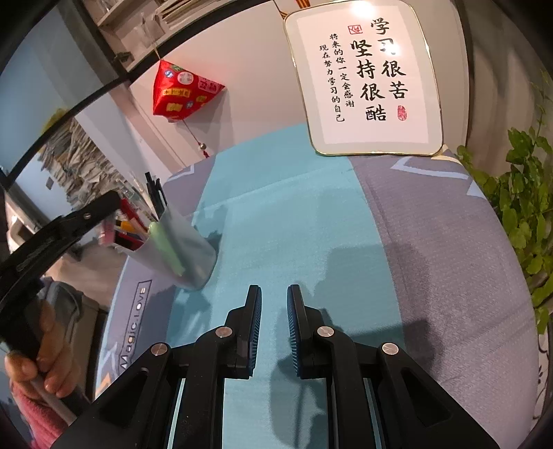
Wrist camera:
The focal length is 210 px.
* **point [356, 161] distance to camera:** 26.1 centimeters
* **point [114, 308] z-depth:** 28.5 centimeters
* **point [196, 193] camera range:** 37.9 centimeters
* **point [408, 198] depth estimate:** 19.8 centimeters
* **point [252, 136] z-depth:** 62.5 centimeters
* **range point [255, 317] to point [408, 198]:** 20.4 centimeters
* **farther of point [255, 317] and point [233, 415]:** point [233, 415]
